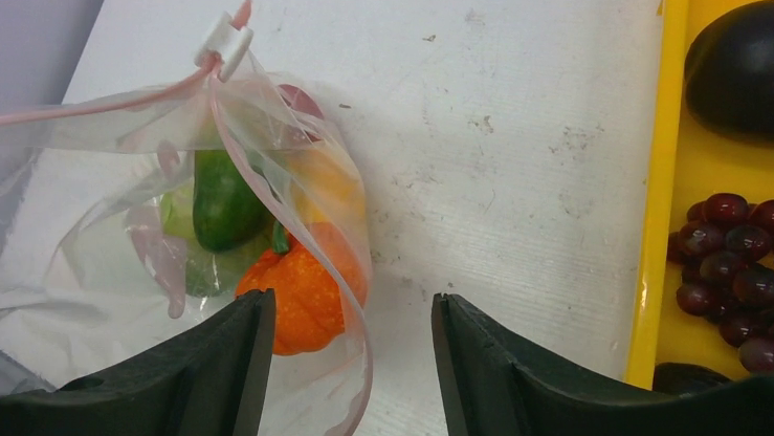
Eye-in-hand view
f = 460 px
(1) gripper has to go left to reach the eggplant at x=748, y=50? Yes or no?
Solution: no
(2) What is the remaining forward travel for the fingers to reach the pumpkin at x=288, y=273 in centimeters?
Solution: 6.3 cm
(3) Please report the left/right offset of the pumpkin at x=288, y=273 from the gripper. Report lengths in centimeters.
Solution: left 3.6 cm
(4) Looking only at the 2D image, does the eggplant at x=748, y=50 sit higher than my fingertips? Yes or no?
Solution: yes
